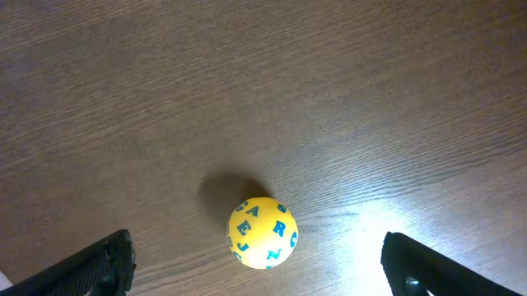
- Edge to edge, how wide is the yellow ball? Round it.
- 6 cm
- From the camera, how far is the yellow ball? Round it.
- 23 cm
